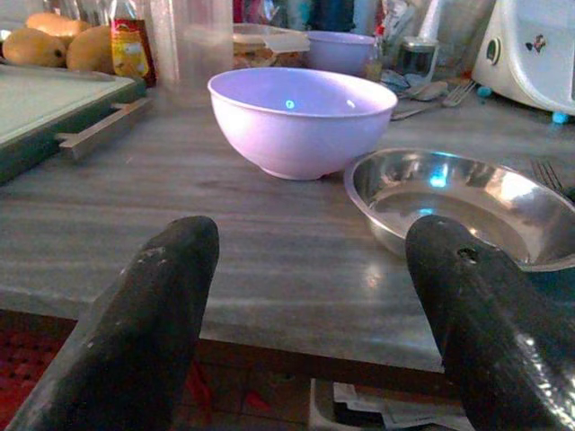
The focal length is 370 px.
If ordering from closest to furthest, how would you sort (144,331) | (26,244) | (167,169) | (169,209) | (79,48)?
(144,331)
(26,244)
(169,209)
(167,169)
(79,48)

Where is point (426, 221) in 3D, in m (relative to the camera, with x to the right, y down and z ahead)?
(0.036, 0.002, 0.096)

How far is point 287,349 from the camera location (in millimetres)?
157

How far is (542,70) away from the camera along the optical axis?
0.45 m

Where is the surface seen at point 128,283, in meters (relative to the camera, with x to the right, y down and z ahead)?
(-0.030, 0.013, 0.067)

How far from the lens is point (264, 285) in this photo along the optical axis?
0.592 ft

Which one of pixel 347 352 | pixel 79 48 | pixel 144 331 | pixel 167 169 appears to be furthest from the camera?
pixel 79 48

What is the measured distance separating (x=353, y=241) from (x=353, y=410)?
0.47 metres

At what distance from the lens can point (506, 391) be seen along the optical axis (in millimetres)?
57

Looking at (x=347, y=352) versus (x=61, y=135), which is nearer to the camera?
(x=347, y=352)

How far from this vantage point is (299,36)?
1.615 feet

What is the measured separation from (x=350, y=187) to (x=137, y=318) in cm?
16.8

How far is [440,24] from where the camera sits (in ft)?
2.05

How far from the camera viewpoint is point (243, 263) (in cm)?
19.3

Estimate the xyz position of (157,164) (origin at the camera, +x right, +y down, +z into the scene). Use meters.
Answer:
(-0.103, -0.039, 0.286)

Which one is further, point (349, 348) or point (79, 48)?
point (79, 48)

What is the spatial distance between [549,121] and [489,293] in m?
0.52

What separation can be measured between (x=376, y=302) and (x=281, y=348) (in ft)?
0.17

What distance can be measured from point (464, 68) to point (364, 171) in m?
0.55

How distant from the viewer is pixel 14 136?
26.3 cm

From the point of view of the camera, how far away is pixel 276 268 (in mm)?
192

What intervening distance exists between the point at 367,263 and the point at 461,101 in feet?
1.41

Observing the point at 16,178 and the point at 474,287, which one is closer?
the point at 474,287
